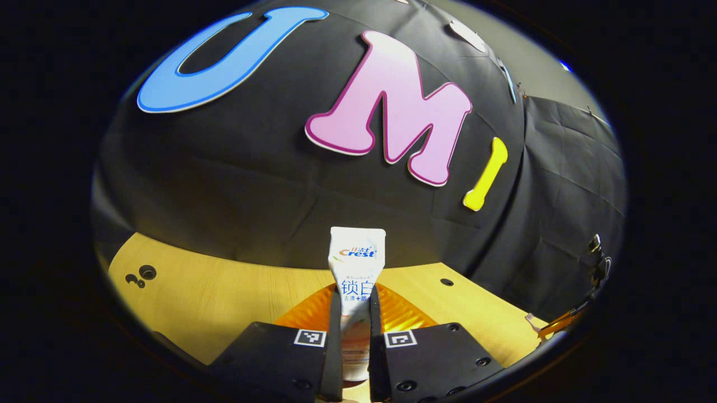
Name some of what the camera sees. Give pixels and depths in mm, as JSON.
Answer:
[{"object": "toothpaste tube", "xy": [356, 274], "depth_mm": 124}]

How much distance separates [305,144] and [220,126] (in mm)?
141

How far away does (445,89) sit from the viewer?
283 millimetres

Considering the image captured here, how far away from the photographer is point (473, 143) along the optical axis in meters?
0.397

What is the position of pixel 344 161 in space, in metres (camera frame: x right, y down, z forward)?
(-0.023, -0.085, 0.286)

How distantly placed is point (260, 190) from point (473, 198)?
60.1 cm

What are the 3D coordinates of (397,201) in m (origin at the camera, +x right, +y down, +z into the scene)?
(0.084, -0.013, 0.377)

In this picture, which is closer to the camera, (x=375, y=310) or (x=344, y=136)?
(x=375, y=310)

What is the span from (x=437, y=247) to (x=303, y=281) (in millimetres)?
439

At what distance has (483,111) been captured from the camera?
362mm

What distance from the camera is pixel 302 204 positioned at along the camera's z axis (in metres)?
0.296

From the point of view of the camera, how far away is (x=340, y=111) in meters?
0.237

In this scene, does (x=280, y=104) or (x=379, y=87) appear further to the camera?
(x=379, y=87)

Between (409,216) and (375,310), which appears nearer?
(375,310)

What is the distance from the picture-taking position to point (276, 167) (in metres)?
0.247

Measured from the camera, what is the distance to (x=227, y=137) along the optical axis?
0.190 meters

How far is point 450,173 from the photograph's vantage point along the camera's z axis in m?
0.408
